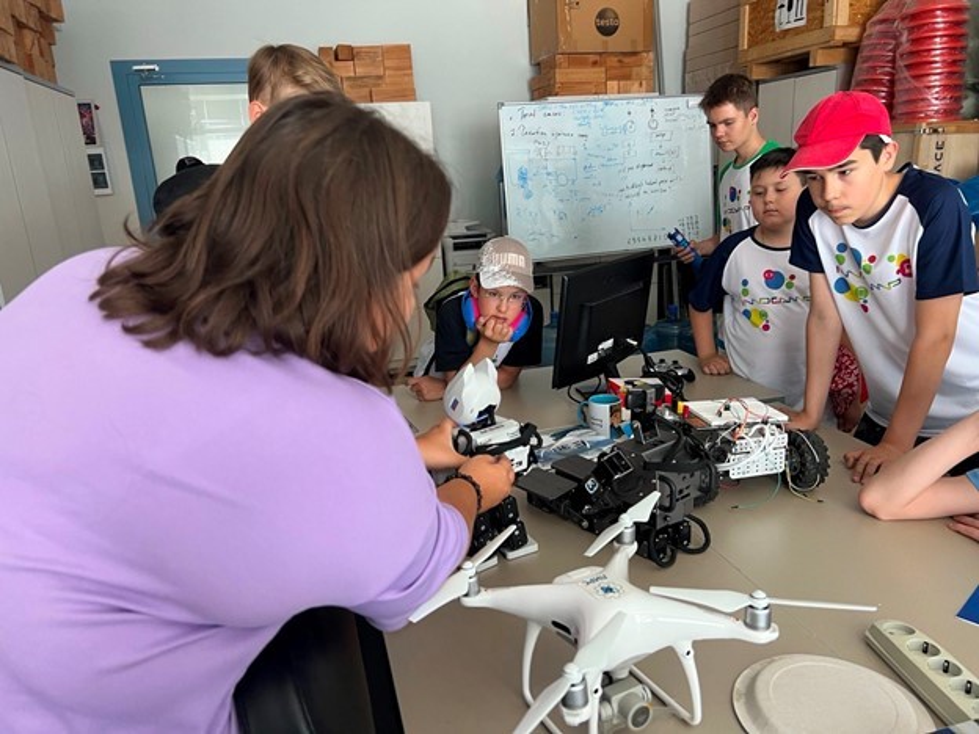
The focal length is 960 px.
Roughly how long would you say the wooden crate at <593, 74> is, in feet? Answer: 2.1
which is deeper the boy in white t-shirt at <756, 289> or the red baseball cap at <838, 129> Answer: boy in white t-shirt
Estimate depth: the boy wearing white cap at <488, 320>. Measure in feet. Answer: 8.3
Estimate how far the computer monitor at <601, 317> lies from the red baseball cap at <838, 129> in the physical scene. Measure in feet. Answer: 2.3
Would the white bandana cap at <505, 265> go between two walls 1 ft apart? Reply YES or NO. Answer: YES
